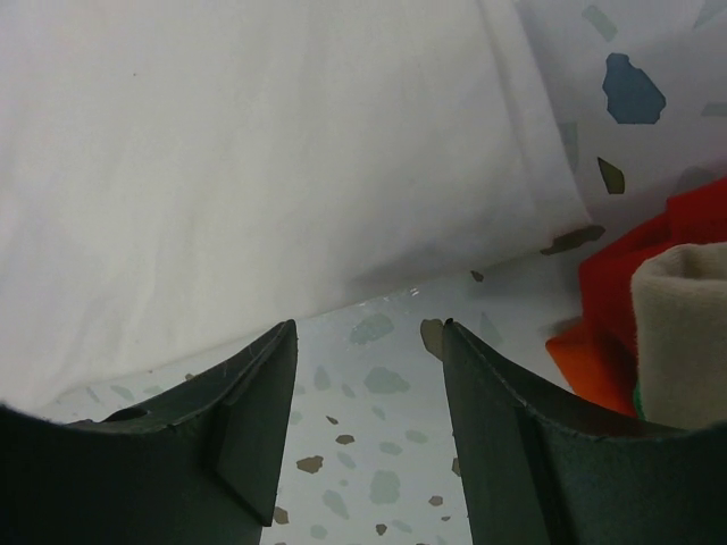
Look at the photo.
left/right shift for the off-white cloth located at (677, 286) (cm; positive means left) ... -5.5
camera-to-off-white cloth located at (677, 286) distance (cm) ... 7.8
